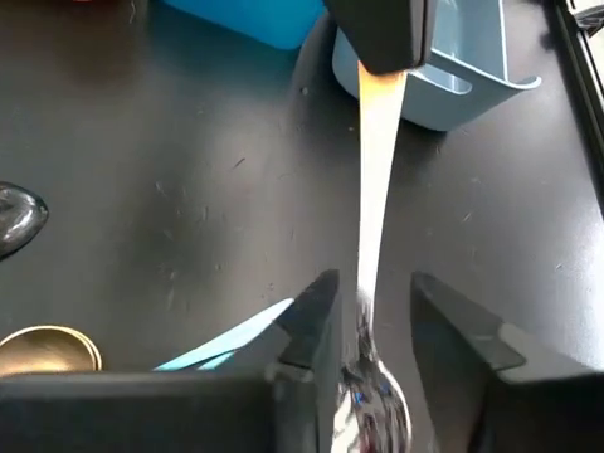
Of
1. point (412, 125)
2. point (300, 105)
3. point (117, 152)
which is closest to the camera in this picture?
point (117, 152)

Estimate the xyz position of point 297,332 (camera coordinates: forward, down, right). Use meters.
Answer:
(0.069, 0.018, -0.001)

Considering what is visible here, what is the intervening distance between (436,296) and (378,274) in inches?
7.44

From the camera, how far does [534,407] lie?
0.049m

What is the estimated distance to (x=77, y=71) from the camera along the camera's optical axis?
0.843ft

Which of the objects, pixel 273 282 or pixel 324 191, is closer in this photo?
pixel 273 282

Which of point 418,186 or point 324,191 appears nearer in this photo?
point 324,191

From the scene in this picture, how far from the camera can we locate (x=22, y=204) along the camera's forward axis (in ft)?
0.722

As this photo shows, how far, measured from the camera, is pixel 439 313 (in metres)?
0.078

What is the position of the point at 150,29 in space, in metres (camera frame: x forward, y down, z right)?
(0.285, -0.134, -0.102)

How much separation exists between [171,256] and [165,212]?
0.027 meters

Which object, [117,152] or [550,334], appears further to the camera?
[550,334]

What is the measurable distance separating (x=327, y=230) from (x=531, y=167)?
8.73 inches

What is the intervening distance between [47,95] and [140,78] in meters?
0.053

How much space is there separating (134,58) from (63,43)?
0.129 ft

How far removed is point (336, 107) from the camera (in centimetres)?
31.2

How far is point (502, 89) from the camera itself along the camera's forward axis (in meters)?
0.265

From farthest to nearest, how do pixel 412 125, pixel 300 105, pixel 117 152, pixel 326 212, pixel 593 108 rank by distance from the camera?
pixel 593 108, pixel 412 125, pixel 300 105, pixel 326 212, pixel 117 152

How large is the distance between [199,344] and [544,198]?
31.4cm

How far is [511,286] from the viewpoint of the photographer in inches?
11.89

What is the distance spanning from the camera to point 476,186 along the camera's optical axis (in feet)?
1.077

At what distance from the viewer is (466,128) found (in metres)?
0.351

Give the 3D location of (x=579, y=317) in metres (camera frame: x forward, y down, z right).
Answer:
(0.312, 0.074, 0.226)
